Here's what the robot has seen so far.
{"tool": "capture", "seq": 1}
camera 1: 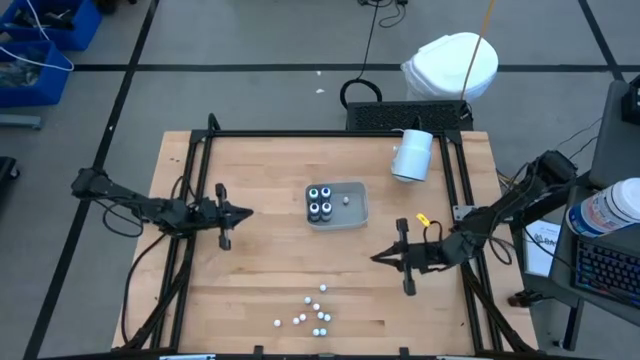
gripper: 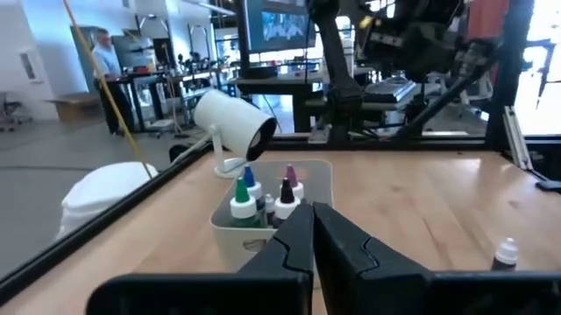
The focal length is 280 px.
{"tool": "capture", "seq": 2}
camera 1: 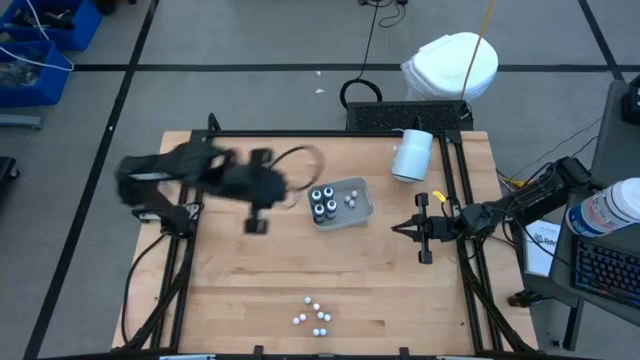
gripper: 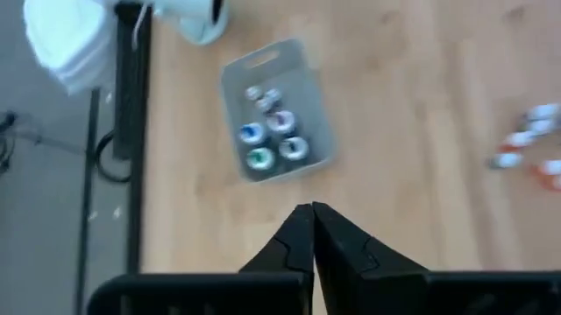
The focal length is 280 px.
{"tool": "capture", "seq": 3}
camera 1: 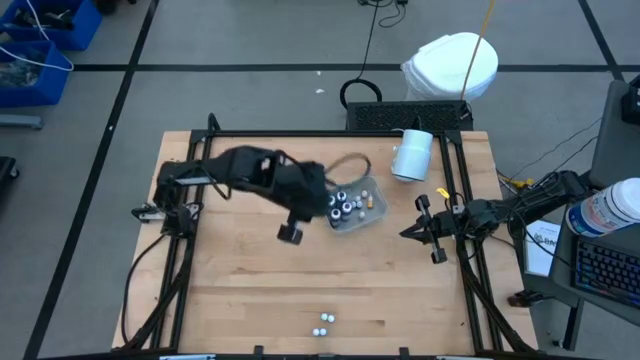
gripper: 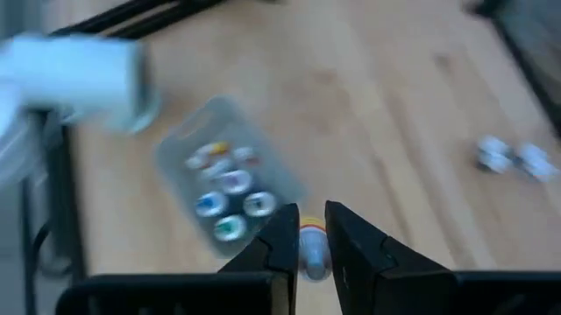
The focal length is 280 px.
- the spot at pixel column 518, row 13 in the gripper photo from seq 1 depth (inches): 22
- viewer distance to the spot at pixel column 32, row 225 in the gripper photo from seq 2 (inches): 64
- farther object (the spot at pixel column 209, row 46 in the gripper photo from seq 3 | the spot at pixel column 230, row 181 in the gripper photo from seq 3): spot at pixel column 209, row 46 in the gripper photo from seq 3
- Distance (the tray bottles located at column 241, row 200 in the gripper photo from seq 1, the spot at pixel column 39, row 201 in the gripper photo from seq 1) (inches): 122
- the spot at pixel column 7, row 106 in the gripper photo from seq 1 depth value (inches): 190
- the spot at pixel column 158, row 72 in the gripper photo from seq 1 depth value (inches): 168
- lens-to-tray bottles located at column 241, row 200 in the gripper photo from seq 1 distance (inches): 11
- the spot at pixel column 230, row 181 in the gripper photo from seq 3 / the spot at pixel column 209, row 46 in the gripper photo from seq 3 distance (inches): 10
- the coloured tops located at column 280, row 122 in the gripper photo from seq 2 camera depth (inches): 16
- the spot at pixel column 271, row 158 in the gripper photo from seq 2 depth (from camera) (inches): 16
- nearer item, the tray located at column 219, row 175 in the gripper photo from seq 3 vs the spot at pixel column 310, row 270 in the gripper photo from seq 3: spot at pixel column 310, row 270 in the gripper photo from seq 3
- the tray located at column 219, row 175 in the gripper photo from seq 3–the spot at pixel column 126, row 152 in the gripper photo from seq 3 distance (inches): 7
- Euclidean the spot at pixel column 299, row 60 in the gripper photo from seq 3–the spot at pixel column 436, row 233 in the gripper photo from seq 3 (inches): 13
